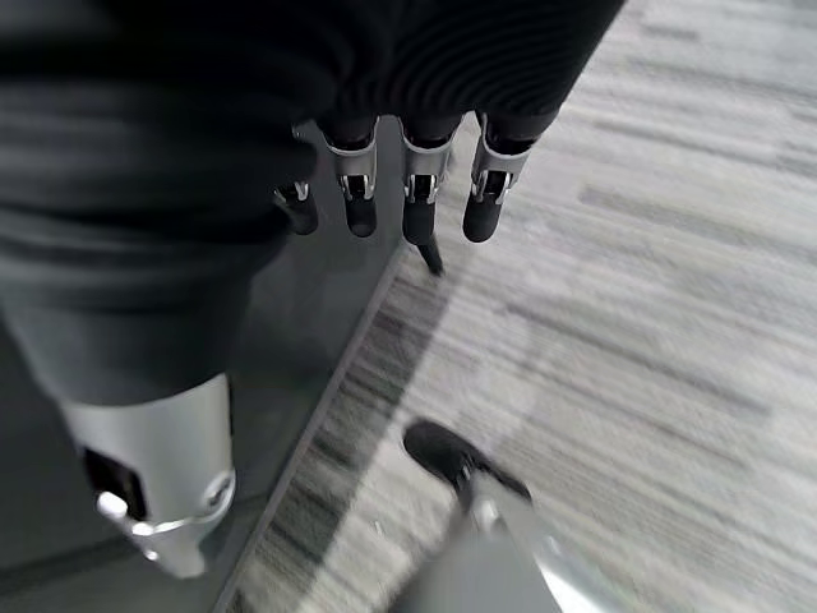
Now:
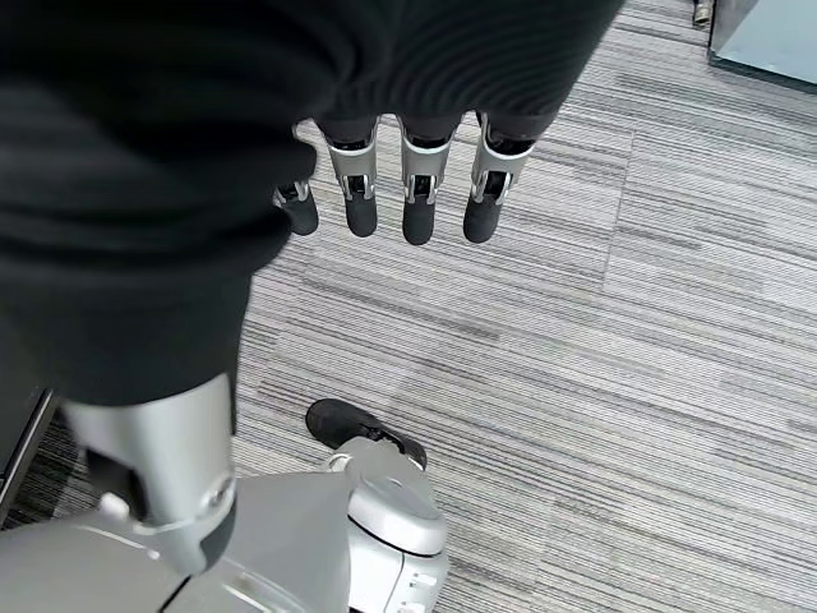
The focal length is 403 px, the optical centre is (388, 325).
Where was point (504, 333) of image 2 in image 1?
[774, 406]
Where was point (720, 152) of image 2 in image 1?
out of view
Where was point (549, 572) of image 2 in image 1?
out of view
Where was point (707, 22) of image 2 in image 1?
out of view
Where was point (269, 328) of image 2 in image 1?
[473, 358]
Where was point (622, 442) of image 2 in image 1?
out of view
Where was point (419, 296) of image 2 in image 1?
[657, 345]
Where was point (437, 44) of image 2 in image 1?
on the gripper
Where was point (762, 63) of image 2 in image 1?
out of view
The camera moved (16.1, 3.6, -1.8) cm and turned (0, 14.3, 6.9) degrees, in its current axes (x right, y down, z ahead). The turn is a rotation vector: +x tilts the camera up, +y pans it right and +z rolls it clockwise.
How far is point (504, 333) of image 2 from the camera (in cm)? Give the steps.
In image 1: (774, 406)
Lens distortion: small
Corrected for the turn = (774, 406) rotated by (0, -14.3, -6.9) degrees = (621, 359)
Parallax in x = 621 - 504 = 117 px
Pixels from centre = 621 - 388 = 233 px
Depth = (focal length · move right - pixels from centre · move ahead) / parallax = (403 · 16.1 - 233 · (-1.8)) / 117 = (6488.3 - (-419.4)) / 117 = 6907.7 / 117 = 59.0 cm
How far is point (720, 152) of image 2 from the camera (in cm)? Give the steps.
In image 1: out of view, so can't triangulate
Depth by eye ≈ 63.0 cm
